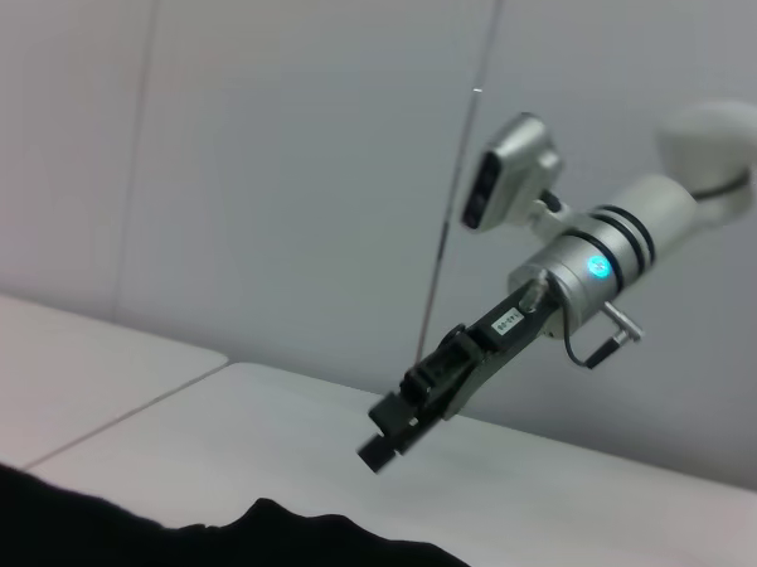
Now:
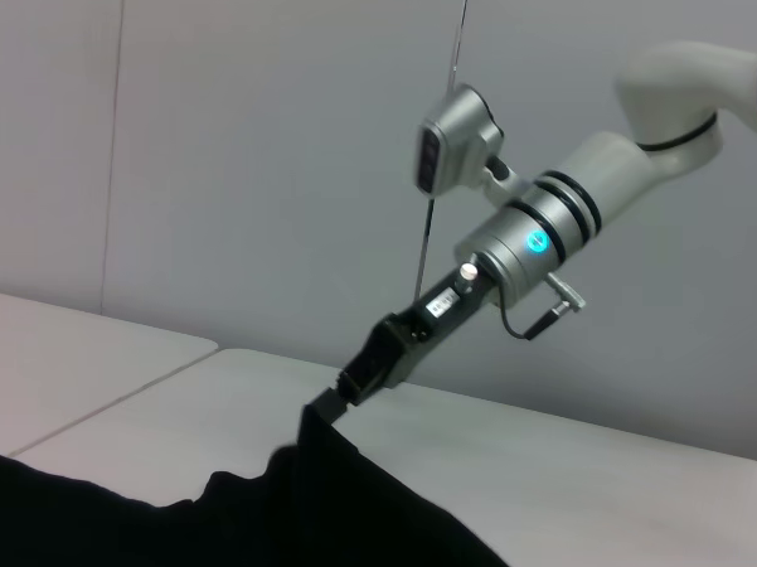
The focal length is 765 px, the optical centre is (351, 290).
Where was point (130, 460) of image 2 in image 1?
[142, 477]
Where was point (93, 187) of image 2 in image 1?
[111, 197]
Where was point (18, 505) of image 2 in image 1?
[33, 522]
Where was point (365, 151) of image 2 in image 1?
[382, 173]
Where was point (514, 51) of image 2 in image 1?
[534, 80]
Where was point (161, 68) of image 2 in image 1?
[183, 83]
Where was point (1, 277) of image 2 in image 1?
[16, 282]
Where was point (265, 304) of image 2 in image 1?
[276, 319]
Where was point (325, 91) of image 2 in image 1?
[345, 112]
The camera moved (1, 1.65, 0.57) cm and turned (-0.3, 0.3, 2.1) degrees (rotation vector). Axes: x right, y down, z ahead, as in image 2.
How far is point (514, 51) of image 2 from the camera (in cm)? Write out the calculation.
Same point in image 1: (534, 80)
Lens distortion: small
Without the rotation = (534, 80) rotated by (0.3, -0.3, -2.1) degrees = (522, 69)
Parallax in y = 69 - 51 = 18 px
Pixels from centre = 69 - 290 = -221 px
Depth = (focal length * move down - pixels from centre * move ahead) / parallax = (765 * 1.65 - (-221) * 0.57) / 18 = (1262.25 - (-125.97)) / 18 = 1388.22 / 18 = 77.1 cm
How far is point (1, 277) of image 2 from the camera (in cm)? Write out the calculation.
Same point in image 1: (16, 282)
Lens distortion: small
Without the rotation = (16, 282) rotated by (0.3, -0.3, -2.1) degrees = (11, 290)
Parallax in y = 290 - 277 = 13 px
Pixels from centre = 290 - 290 = 0 px
Depth = (focal length * move down - pixels from centre * move ahead) / parallax = (765 * 1.65 - 0 * 0.57) / 13 = (1262.25 - 0) / 13 = 1262.25 / 13 = 97.1 cm
